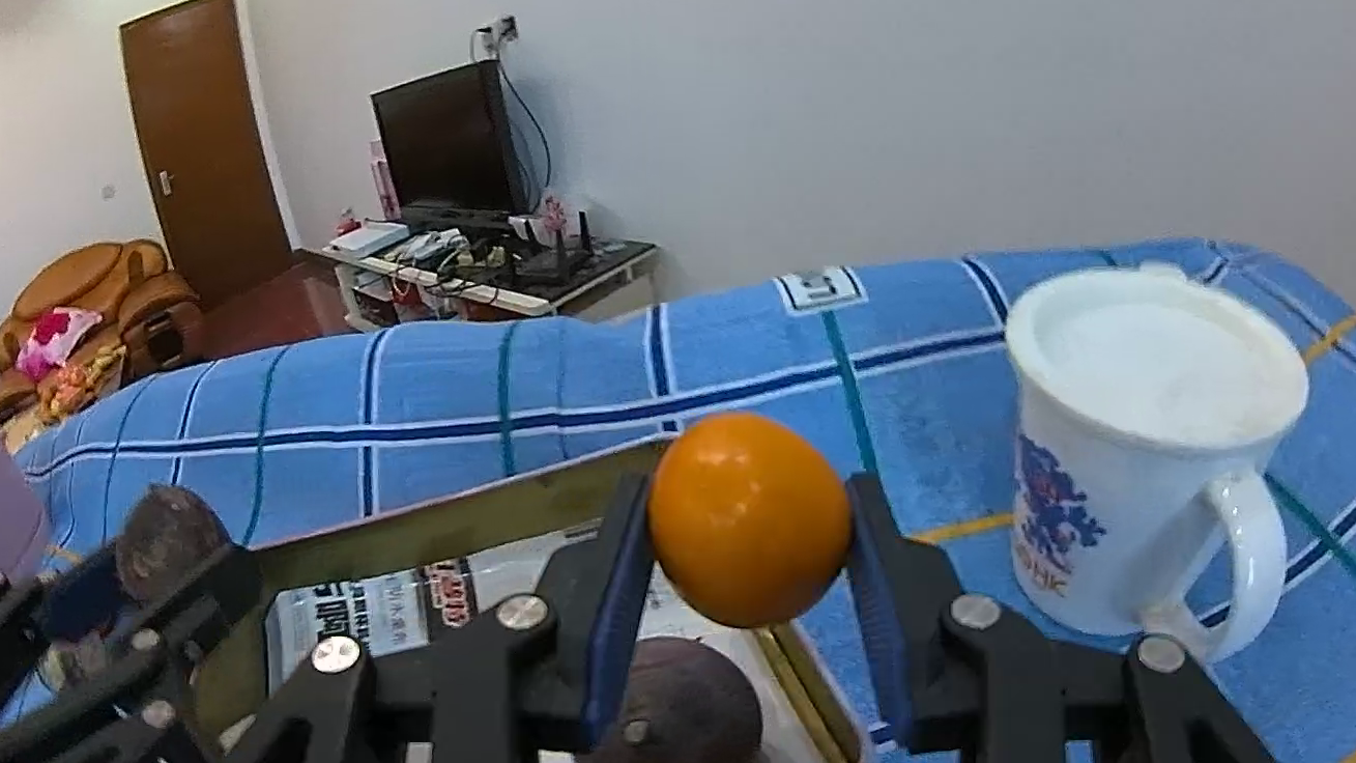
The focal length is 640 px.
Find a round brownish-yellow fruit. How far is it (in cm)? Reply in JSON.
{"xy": [748, 509], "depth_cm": 9.8}
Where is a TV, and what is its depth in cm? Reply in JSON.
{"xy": [454, 167], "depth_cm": 175.1}
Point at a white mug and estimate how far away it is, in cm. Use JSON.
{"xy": [1162, 392], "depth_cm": 14.1}
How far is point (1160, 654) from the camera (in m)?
0.061
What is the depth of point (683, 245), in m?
1.526
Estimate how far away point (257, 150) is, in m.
3.272
